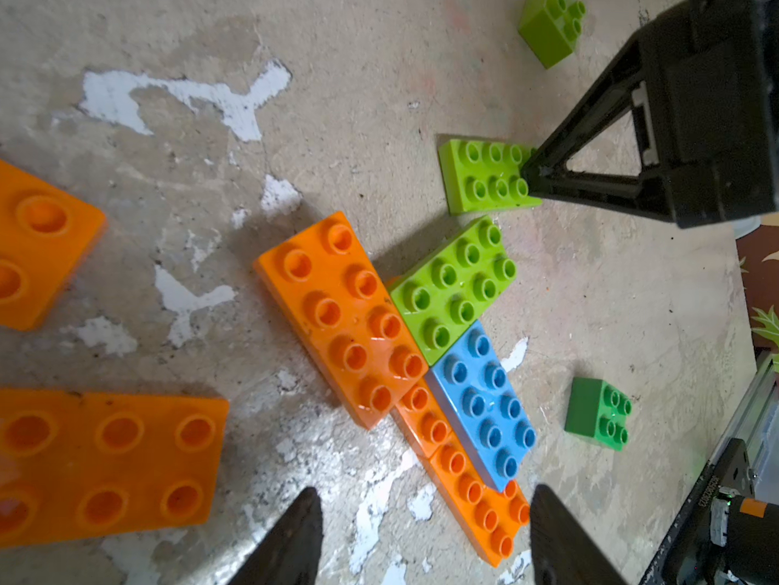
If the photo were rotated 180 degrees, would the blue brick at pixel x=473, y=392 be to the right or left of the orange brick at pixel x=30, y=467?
Left.
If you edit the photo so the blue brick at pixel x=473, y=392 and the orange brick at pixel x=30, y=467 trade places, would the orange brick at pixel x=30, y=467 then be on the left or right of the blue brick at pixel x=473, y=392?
Right.
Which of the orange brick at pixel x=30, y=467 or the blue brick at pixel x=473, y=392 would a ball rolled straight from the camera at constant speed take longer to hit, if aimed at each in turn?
The blue brick.
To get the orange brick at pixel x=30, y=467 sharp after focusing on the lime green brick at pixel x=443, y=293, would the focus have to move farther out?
No.
